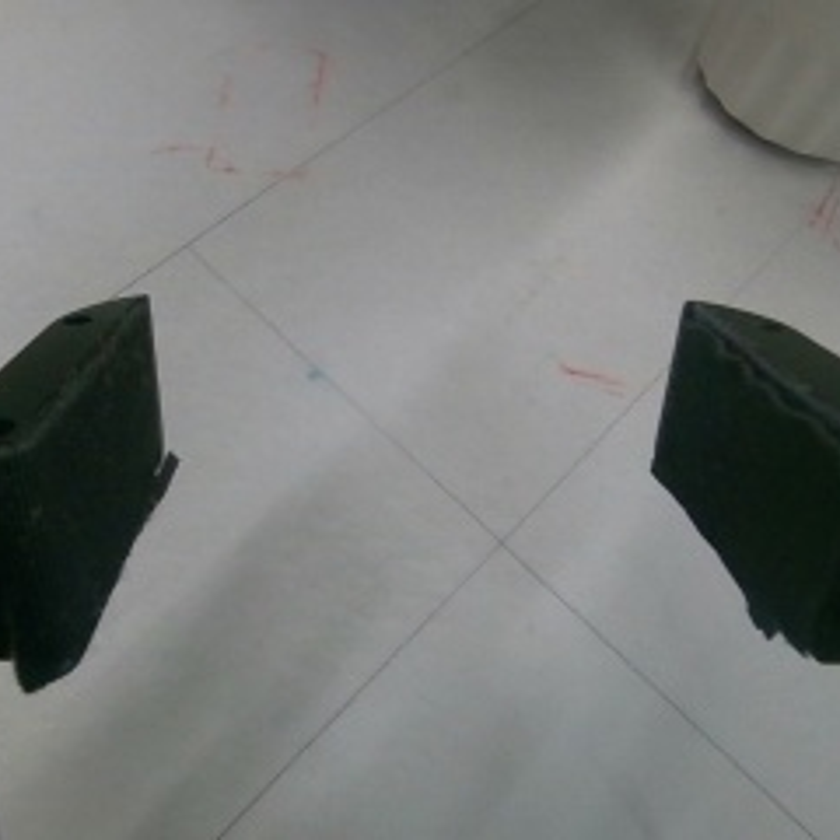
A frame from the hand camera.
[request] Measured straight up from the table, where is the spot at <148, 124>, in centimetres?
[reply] Its height is 0 cm.
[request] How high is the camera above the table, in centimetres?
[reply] The camera is at 14 cm.
